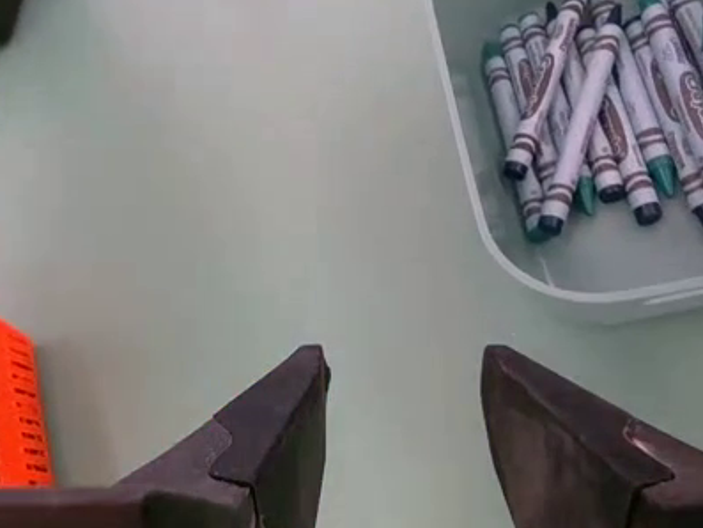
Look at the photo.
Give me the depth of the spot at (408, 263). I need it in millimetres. I'd estimate 226 mm.
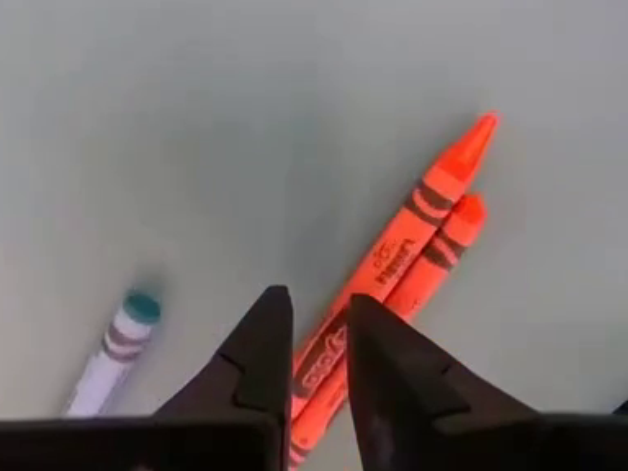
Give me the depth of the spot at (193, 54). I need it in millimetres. I'd estimate 95 mm.
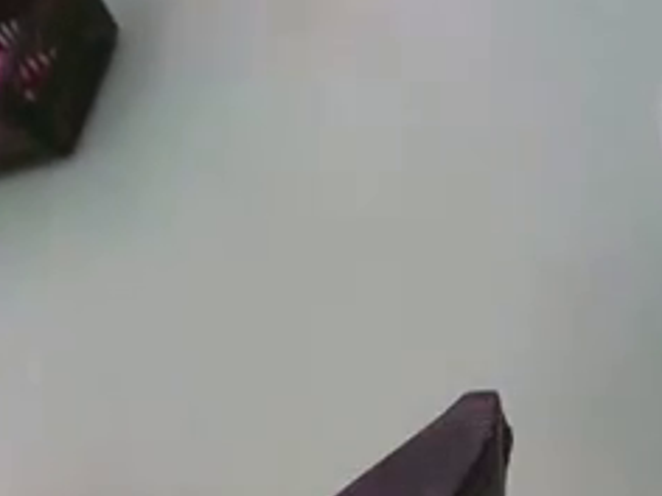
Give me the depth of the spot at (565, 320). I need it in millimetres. I'd estimate 274 mm.
